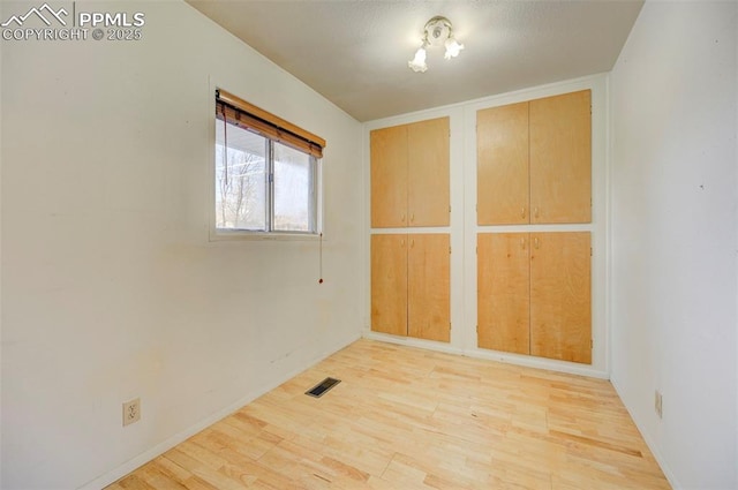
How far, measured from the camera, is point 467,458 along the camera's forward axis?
60.9 inches

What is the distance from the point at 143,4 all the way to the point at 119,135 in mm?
695

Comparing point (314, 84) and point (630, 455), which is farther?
point (314, 84)

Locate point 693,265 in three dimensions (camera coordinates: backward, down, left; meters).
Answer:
(-1.23, 0.08, -1.32)

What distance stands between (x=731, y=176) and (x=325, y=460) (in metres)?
2.04

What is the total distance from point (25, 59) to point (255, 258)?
1.38 meters

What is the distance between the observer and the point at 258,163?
2244mm

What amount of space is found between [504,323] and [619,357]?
0.83 m

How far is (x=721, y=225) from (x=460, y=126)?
7.26ft

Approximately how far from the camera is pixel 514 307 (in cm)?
274

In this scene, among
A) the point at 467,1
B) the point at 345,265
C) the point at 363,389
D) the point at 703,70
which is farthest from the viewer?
the point at 345,265

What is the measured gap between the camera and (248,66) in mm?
2090

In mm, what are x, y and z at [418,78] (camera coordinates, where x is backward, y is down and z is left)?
(-2496, -1376, -406)

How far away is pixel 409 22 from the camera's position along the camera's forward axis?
5.98 feet

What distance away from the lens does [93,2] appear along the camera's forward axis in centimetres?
134

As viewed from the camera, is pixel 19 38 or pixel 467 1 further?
pixel 467 1

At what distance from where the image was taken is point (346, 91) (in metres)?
2.73

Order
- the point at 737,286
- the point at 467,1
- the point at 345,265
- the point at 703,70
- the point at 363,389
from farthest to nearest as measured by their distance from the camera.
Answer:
the point at 345,265
the point at 363,389
the point at 467,1
the point at 703,70
the point at 737,286

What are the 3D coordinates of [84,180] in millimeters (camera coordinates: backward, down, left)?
(-1311, -281, 1237)

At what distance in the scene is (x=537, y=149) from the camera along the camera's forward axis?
104 inches

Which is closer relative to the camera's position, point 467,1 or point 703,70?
point 703,70

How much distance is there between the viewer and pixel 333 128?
3.01 metres

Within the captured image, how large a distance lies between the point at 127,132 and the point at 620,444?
3.02m
